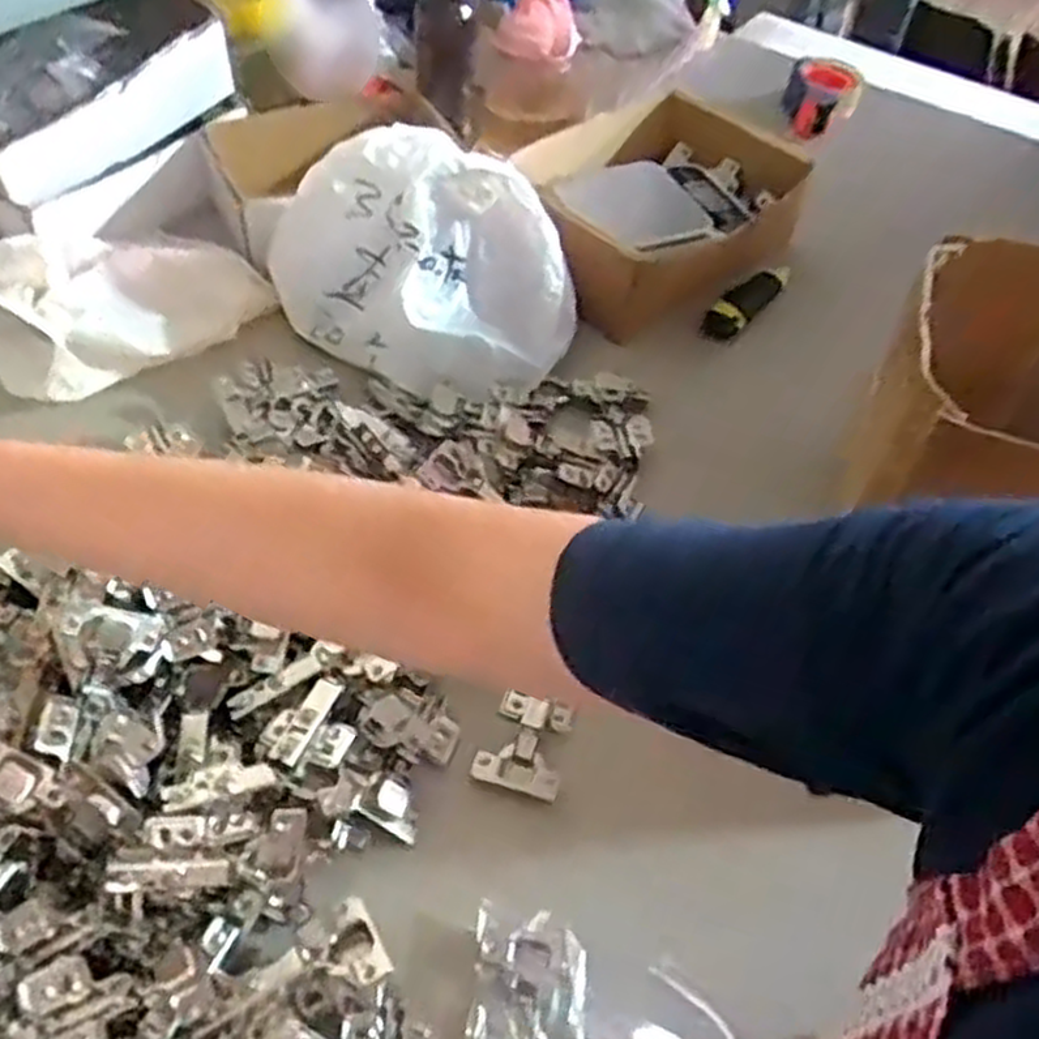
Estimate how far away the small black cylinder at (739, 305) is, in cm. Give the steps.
Opposite edges: (708, 338), (779, 267)
True size ≈ 10.9 cm
Apparent size = √((779 − 708)² + (338 − 267)²) = 100 px
Focal length ≈ 980 px
Depth = focal length × true size ÷ apparent size = 980 × 10.9 ÷ 100 = 106.8 cm
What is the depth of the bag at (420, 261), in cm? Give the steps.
Opposite edges: (267, 269), (568, 269)
True size ≈ 27.6 cm
Apparent size = 568 − 267 = 301 px
Depth = focal length × true size ÷ apparent size = 980 × 27.6 ÷ 301 = 89.9 cm
